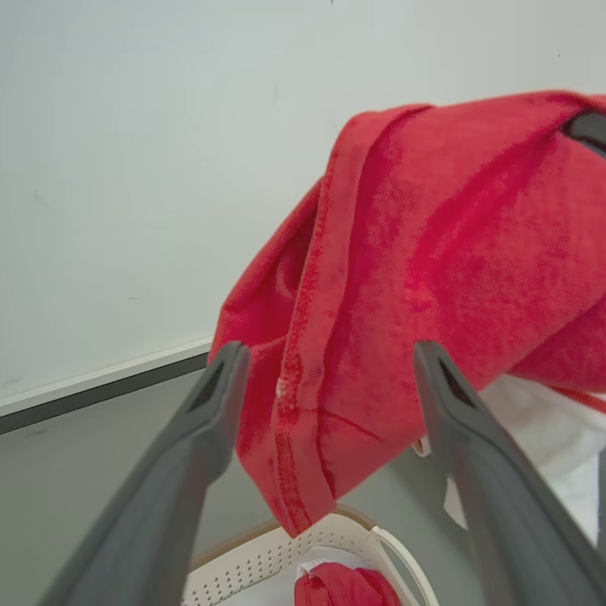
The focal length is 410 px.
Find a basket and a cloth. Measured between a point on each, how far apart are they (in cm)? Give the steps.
Basket: at (255, 556), depth: about 46.3 cm
Cloth: at (333, 586), depth: about 42.2 cm
Difference in the image plane: about 8.8 cm
Depth difference = 46.3 - 42.2 = 4.1 cm
Total distance = sqrt(difference in the image plane^2 + depth difference^2) = sqrt(8.8^2 + 4.1^2) = 9.7 cm
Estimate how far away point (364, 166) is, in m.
0.127
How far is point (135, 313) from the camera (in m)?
0.681
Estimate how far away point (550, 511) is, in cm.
6.1
